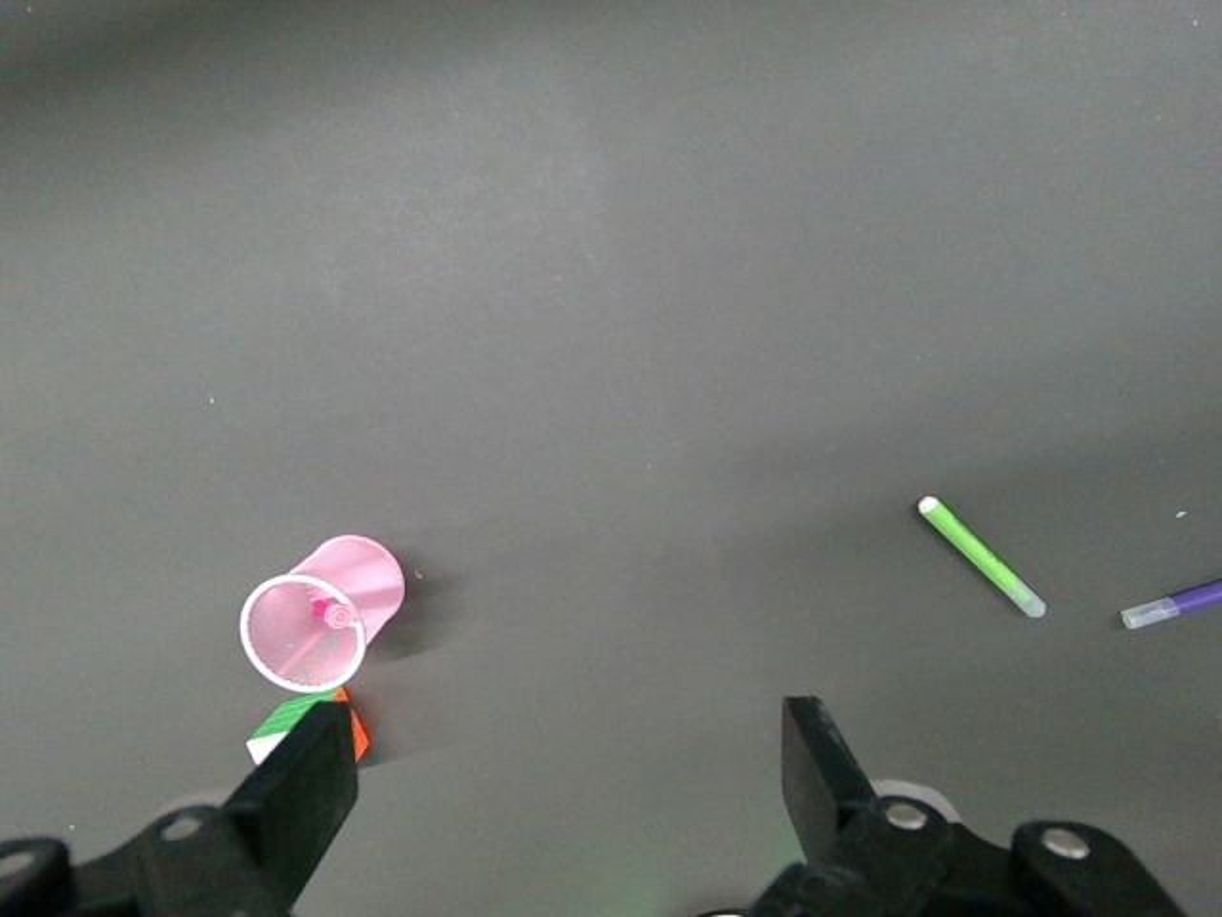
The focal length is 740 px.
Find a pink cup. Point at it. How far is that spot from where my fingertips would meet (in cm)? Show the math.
Where the fingertips would meet: pixel (570, 746), depth ~ 16.4 cm
Pink cup: pixel (312, 619), depth ~ 57.4 cm
Ahead = object depth - fingertip depth = 57.4 - 16.4 = 41.0 cm
Right of the fingertips ~ -22.7 cm
Down from the fingertips ~ 5.7 cm
Distance = sqrt(ahead**2 + right**2 + down**2) = sqrt(41.0**2 + (-22.7)**2 + 5.7**2) = 47.2 cm
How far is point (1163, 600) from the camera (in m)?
0.565
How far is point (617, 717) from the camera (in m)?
0.624
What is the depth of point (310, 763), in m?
0.130
